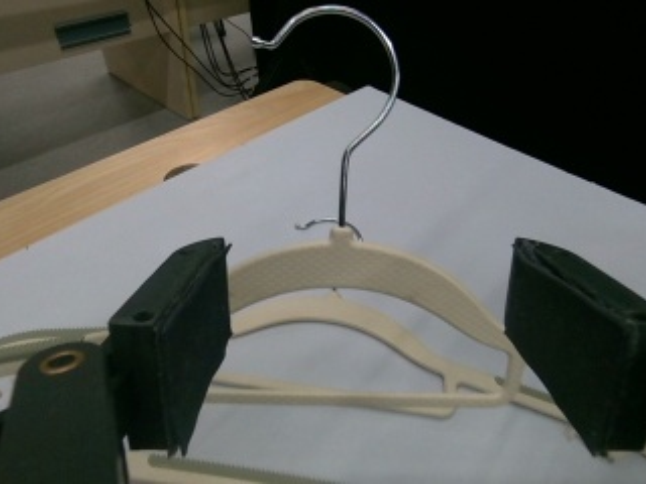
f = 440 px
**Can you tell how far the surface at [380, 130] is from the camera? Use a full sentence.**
The estimated depth of the surface at [380, 130] from the camera is 458 mm.

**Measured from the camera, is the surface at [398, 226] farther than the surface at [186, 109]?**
No.

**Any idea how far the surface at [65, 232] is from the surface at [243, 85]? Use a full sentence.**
From the surface at [65, 232] to the surface at [243, 85] it is 1581 mm.

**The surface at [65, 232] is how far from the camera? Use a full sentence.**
Looking through the camera, the surface at [65, 232] is about 321 mm away.

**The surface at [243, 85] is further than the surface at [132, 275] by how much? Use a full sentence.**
Compared with the surface at [132, 275], the surface at [243, 85] is farther from the lens by 1470 mm.

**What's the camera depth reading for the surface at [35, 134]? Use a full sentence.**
From the look of it, the surface at [35, 134] is 1507 mm from the camera.

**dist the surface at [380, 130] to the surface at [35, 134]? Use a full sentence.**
The distance of the surface at [380, 130] from the surface at [35, 134] is about 1510 mm.

